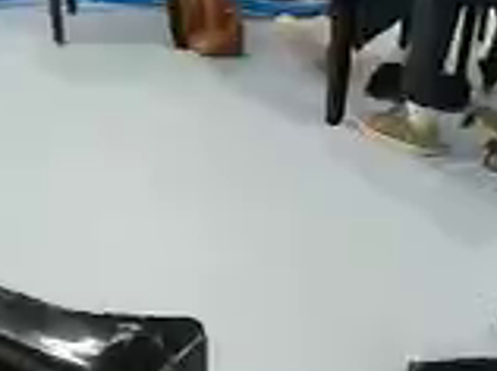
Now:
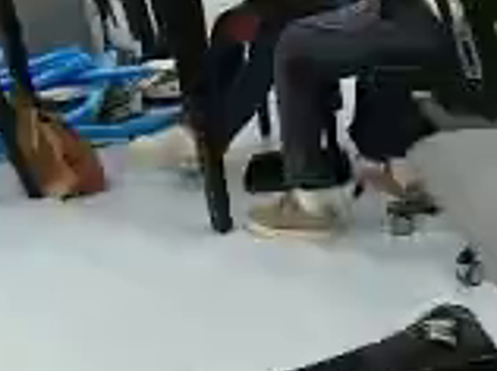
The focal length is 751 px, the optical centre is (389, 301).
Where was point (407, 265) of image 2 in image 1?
[489, 202]
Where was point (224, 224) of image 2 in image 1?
[335, 117]
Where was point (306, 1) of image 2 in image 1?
out of view
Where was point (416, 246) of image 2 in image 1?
out of view
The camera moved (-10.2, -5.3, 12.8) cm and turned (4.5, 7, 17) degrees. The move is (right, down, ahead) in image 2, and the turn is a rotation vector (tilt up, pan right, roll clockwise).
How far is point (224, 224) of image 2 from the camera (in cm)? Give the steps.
Same point in image 1: (335, 117)
Lens distortion: small
With the camera's turn undone = (335, 117) rotated by (-4.5, -7, -17) degrees = (201, 212)
Shift in x = 201 - 224 = -23 px
Pixels from centre = 201 - 389 = -188 px
Depth = (focal length * move right - pixels from centre * move ahead) / shift = (751 * (-10.2) - (-188) * 12.8) / (-23) = (-7660.2 - (-2406.4)) / (-23) = -5253.8 / (-23) = 228.4 cm
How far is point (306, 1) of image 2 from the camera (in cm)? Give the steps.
Same point in image 1: out of view, so can't triangulate
Depth: about 261.6 cm
